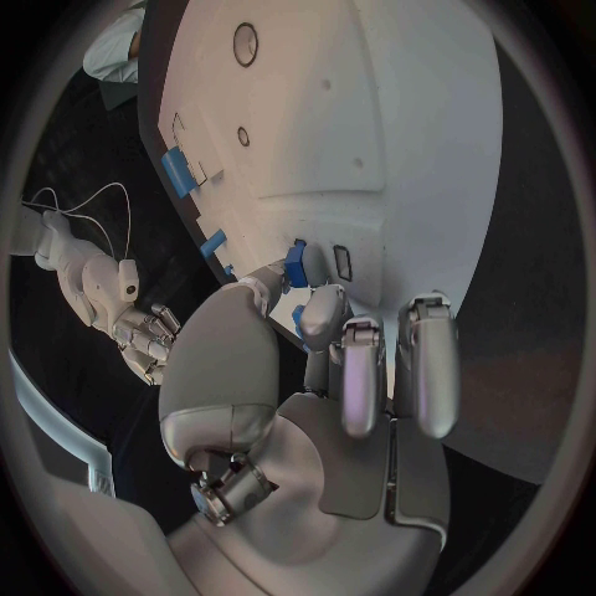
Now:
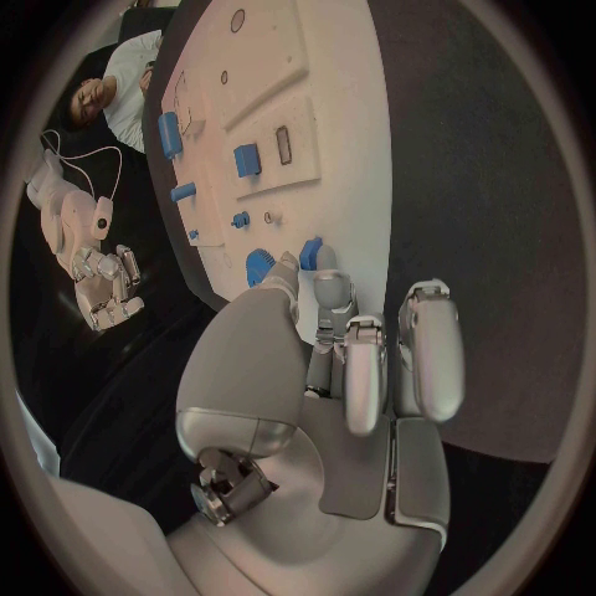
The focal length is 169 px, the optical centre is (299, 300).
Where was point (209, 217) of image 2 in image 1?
[245, 259]
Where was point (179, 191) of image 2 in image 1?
[209, 245]
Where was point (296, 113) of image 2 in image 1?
[360, 227]
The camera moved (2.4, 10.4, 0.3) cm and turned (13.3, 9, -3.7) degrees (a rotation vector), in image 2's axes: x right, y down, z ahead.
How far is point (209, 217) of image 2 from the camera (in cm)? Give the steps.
Same point in image 1: (245, 259)
Lens distortion: too large to triangulate
Estimated depth ≈ 23.0 cm
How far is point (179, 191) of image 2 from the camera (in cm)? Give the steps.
Same point in image 1: (209, 245)
Lens distortion: too large to triangulate
Estimated depth ≈ 18.8 cm
